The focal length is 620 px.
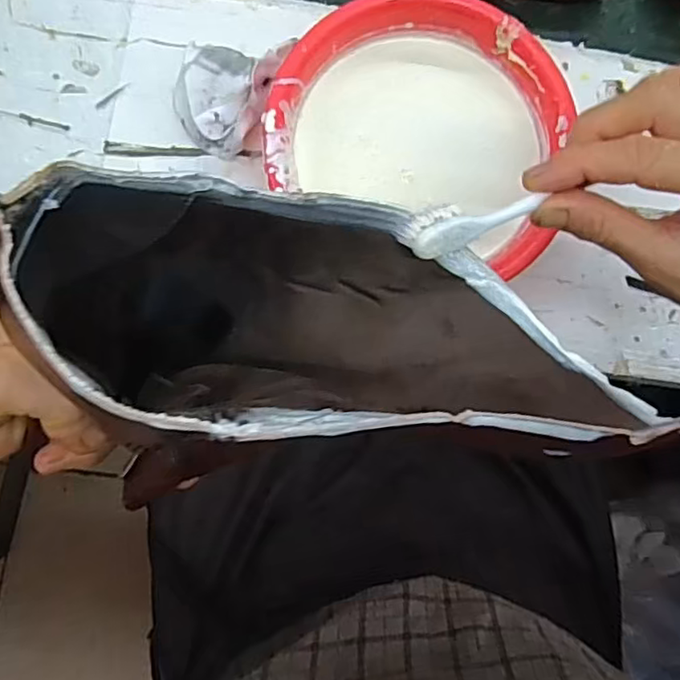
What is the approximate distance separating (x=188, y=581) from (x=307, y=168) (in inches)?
12.04

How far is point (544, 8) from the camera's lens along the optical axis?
0.467 metres

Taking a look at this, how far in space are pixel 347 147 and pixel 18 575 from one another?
1127mm

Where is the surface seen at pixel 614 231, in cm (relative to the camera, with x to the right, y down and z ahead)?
(12.0, -4.8, 26.1)

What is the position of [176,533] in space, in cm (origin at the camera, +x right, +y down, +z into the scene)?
(-12.1, 13.9, 49.0)

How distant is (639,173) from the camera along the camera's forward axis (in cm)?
24.2

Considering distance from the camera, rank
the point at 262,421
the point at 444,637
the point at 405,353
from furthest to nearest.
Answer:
the point at 444,637 > the point at 405,353 > the point at 262,421

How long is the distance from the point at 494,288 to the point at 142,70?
310mm

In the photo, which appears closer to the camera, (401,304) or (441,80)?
(401,304)

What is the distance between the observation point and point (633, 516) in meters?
0.787

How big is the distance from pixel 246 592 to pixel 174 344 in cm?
24.8

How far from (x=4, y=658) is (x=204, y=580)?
0.946 meters

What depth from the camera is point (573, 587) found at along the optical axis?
0.468 metres

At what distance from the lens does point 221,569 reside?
47.0cm

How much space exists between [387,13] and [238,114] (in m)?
0.117

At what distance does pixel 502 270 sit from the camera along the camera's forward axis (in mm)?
374

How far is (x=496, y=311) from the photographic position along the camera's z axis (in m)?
0.261

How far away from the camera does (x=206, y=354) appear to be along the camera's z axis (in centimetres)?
26.6

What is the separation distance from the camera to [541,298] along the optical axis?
17.51 inches

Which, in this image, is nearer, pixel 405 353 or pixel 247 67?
pixel 405 353

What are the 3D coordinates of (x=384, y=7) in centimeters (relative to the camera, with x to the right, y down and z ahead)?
(2.8, -21.0, 36.1)

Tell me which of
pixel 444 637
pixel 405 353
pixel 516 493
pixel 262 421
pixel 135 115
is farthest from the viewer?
pixel 516 493

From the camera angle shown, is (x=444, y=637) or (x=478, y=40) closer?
(x=444, y=637)
